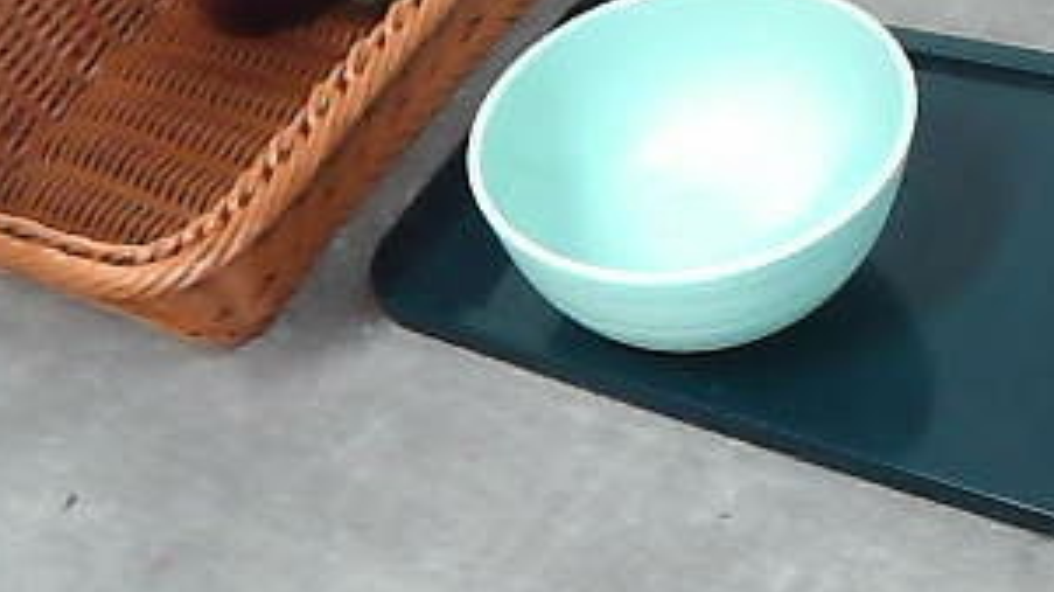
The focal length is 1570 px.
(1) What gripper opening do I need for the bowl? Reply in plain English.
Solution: I'd say 117 mm.
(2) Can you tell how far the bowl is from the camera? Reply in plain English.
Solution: Maybe 472 mm.
